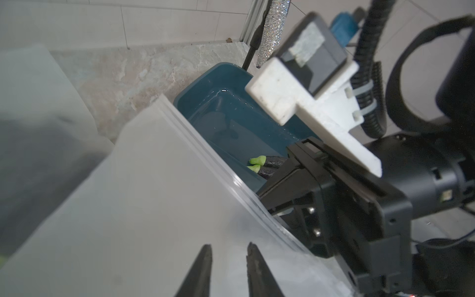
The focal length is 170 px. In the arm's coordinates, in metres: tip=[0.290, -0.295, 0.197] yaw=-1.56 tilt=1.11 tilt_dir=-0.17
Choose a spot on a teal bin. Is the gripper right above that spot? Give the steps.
Teal bin: pixel (220, 109)
Where the gripper would land: (187, 268)
Gap right in the image ≈ 0.032 m
Gap up in the image ≈ 0.308 m
Image right, in the arm's axes = (cos(yaw), sin(yaw)) = (cos(-1.56), sin(-1.56)) = (0.011, -1.000)
Image up, in the arm's axes = (-sin(yaw), cos(yaw)) = (1.000, 0.011)
Move = gap right × image right + gap up × image up = 0.032 × (0.011, -1.000) + 0.308 × (1.000, 0.011) = (0.308, -0.029) m
New position = tip + move = (0.290, -0.295) + (0.308, -0.029) = (0.598, -0.324) m
Distance to move = √(0.308² + (-0.029)²) = 0.309 m
Lined up (within 0.02 m)? 0.309 ≥ 0.02, so no
